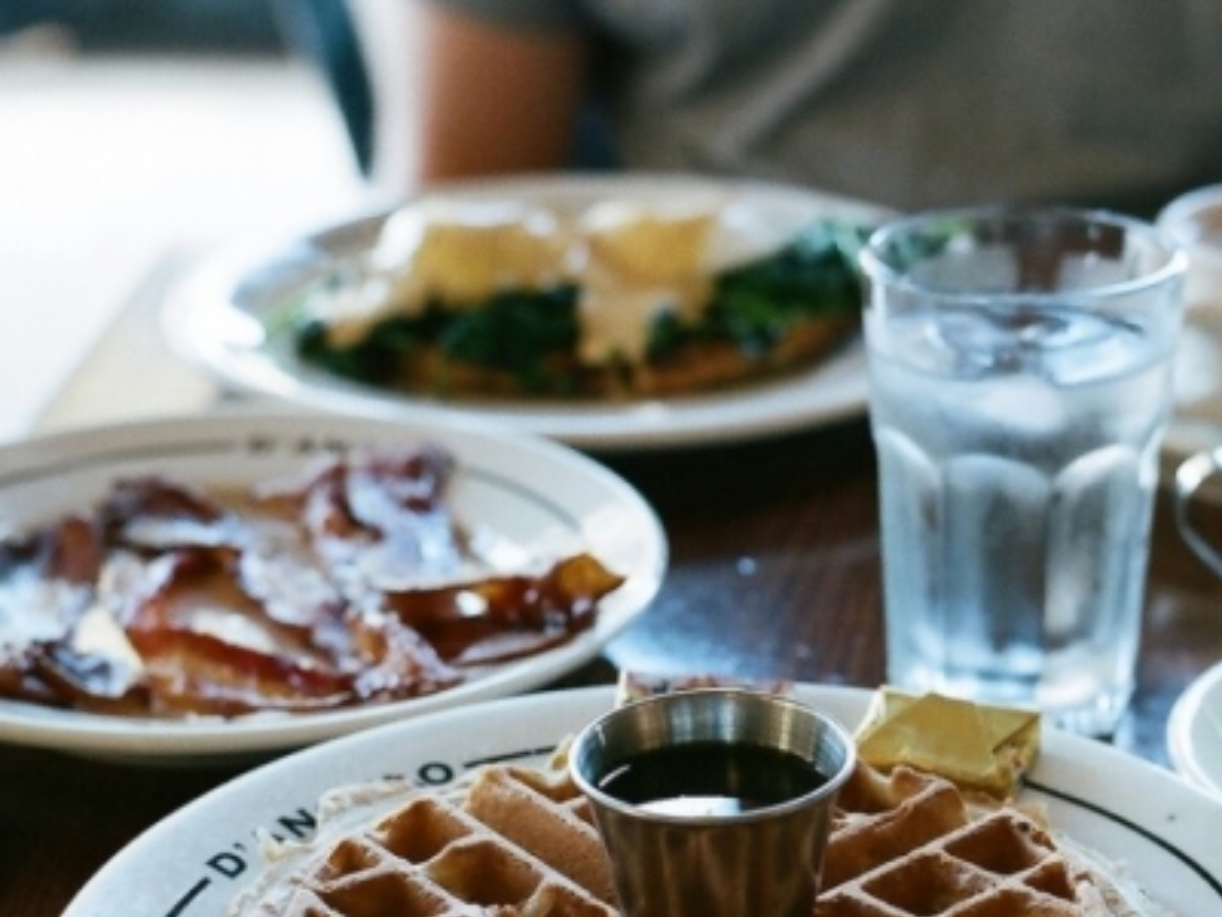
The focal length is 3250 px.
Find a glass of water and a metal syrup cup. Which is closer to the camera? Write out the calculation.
Glass of water: at (1021, 447), depth ≈ 82.8 cm
Metal syrup cup: at (713, 851), depth ≈ 66.4 cm
Compare the depths: 66.4 < 82.8
Closer: metal syrup cup
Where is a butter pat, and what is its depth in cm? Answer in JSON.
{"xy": [951, 738], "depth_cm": 76.1}
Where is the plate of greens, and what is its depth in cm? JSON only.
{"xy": [542, 328], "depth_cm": 108.0}
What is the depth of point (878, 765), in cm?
76.3
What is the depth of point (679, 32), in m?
1.306
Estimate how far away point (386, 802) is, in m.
0.752
